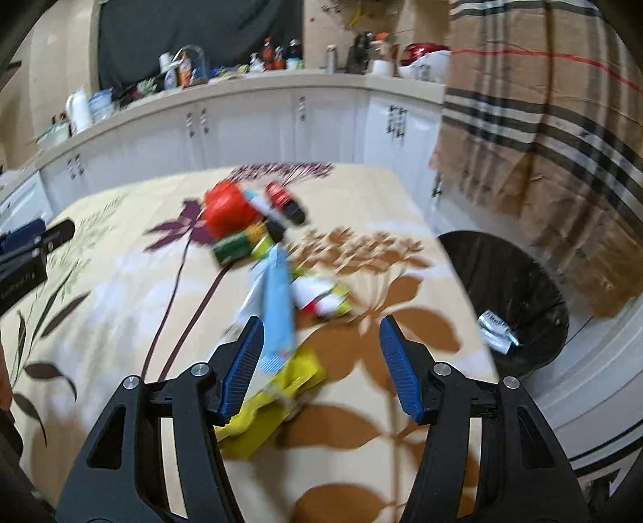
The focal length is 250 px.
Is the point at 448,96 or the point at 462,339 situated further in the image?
the point at 448,96

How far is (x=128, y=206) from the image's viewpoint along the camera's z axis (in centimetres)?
31.0

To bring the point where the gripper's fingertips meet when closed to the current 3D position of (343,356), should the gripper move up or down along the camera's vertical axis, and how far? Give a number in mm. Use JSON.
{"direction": "down", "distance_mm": 26}

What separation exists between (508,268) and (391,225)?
11.71 inches

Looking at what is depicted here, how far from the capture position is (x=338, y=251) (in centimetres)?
22.6

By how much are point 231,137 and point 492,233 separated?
1072mm

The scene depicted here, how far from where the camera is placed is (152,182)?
1.236 feet

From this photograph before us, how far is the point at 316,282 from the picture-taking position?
0.175 meters

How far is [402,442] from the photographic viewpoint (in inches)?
4.19

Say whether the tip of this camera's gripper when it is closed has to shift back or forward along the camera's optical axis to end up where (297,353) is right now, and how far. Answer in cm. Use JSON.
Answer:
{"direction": "forward", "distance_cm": 2.1}

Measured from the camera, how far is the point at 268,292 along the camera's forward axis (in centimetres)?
16.4

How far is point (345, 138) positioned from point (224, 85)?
62.6cm

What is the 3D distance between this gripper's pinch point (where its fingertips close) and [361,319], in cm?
5.1

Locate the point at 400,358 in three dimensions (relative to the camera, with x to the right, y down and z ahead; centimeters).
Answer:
(3.0, 3.8, 8.8)

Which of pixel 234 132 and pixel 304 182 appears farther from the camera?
pixel 234 132

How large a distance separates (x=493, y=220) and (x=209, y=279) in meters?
0.596

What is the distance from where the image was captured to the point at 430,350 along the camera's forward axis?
0.496ft

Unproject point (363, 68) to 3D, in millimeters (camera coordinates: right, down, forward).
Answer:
(230, -1068, 1074)

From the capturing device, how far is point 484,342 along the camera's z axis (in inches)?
5.93

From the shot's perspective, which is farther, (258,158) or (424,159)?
(258,158)

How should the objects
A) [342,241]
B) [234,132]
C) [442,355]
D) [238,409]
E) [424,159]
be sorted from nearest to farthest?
[238,409] < [442,355] < [342,241] < [424,159] < [234,132]

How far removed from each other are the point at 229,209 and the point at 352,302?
140 millimetres

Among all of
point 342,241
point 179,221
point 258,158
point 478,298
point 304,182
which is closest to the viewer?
point 342,241

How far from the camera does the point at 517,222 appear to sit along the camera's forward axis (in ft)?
1.338

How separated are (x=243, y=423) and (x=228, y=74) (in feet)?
5.592

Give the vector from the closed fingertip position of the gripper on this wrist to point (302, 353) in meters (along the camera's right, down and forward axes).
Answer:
(-0.015, 0.024, 0.023)

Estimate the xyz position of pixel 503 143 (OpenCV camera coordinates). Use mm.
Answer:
(352, -226, 347)
